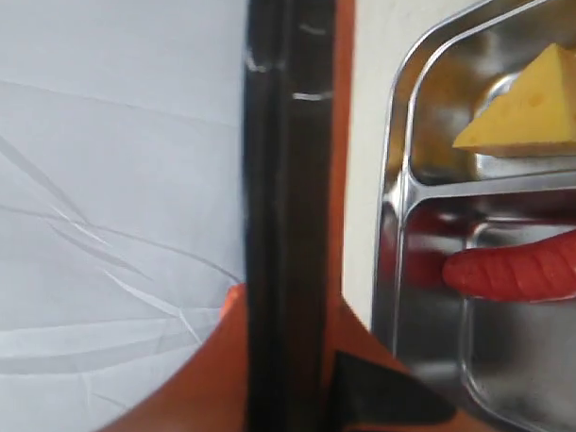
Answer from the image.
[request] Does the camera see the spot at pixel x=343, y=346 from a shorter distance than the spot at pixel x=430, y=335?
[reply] yes
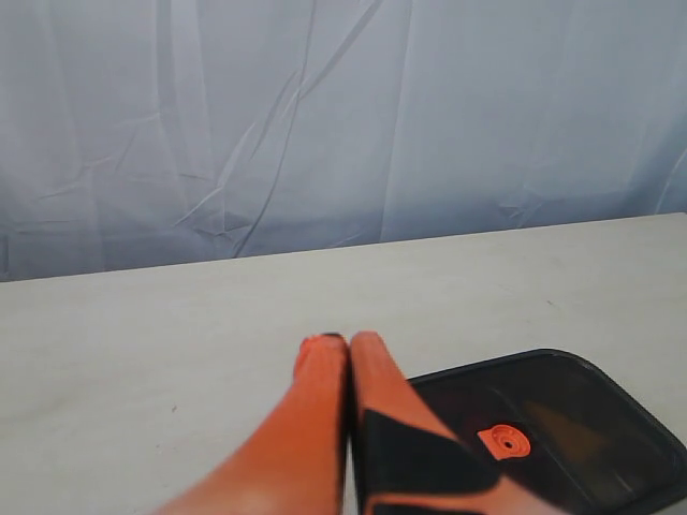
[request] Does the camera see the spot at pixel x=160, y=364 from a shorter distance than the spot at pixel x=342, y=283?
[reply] yes
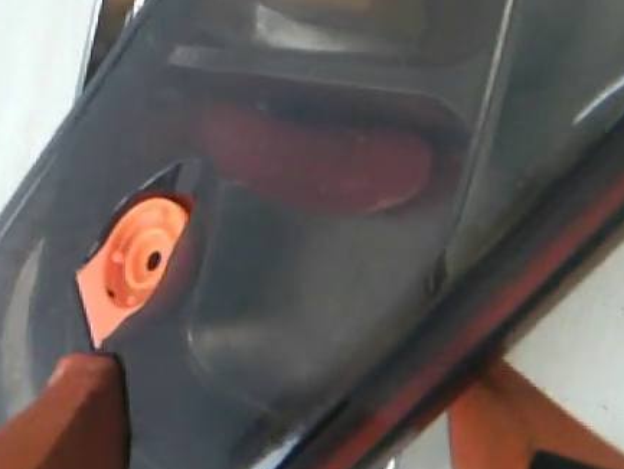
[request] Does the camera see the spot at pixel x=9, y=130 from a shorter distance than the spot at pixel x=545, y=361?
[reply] no
